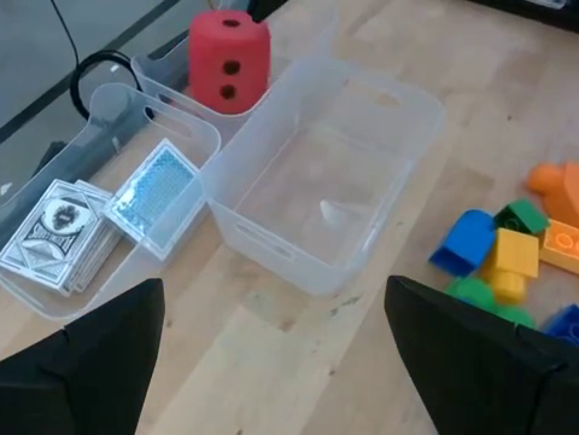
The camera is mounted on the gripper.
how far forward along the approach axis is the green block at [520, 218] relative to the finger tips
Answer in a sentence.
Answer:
I'd say 220 mm.
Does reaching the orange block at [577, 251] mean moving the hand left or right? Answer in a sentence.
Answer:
I'd say right.
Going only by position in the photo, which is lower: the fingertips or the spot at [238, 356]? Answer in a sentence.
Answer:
In the photo, the spot at [238, 356] appears lower than the fingertips.
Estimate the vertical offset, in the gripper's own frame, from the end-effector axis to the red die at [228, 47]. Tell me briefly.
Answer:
Just 83 mm up.
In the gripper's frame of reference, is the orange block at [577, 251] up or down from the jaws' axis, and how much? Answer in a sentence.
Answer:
Move the gripper 79 mm down.
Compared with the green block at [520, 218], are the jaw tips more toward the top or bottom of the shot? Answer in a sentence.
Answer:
The jaw tips are closer to the bottom edge than the green block at [520, 218].
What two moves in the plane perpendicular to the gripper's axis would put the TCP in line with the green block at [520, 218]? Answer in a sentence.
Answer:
It's 235 mm to the right and 56 mm down.
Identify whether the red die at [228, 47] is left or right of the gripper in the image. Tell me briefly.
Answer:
From what I can see, left.
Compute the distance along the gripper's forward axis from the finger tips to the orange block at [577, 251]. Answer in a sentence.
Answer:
It's 202 mm.
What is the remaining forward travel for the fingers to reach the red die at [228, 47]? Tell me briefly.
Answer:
283 mm forward.
